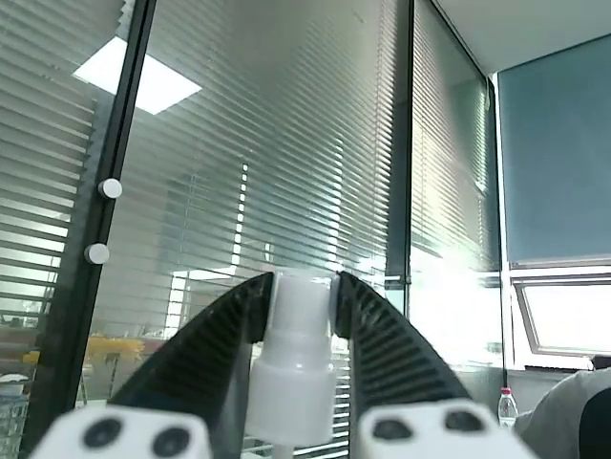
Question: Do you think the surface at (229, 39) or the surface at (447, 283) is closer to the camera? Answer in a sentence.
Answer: Of the surface at (229, 39) and the surface at (447, 283), the shallower in depth is the surface at (229, 39).

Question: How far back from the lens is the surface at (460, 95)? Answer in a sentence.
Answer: The depth at the surface at (460, 95) is 1.599 meters.

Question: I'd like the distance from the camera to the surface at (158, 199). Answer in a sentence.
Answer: In camera coordinates, the surface at (158, 199) has a depth of 0.638 meters.

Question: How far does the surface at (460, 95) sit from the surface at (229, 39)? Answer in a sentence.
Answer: The vector from the surface at (229, 39) to the surface at (460, 95) has a length of 1.085 meters.

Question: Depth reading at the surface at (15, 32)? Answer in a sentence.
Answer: In camera coordinates, the surface at (15, 32) has a depth of 0.512 meters.

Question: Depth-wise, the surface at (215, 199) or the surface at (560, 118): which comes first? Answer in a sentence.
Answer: In the depth comparison of the surface at (215, 199) and the surface at (560, 118), the closer one is the surface at (215, 199).

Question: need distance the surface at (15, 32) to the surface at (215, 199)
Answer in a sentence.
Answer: As the crow flies, the surface at (15, 32) to the surface at (215, 199) is 0.337 meters.

